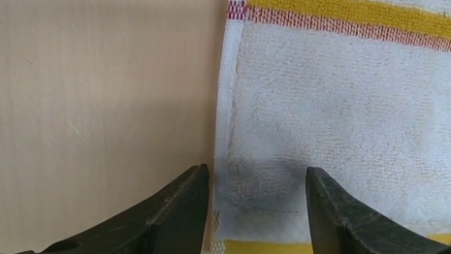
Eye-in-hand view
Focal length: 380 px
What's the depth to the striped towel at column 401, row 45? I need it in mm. about 149 mm
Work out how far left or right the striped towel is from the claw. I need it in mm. 57 mm to the right
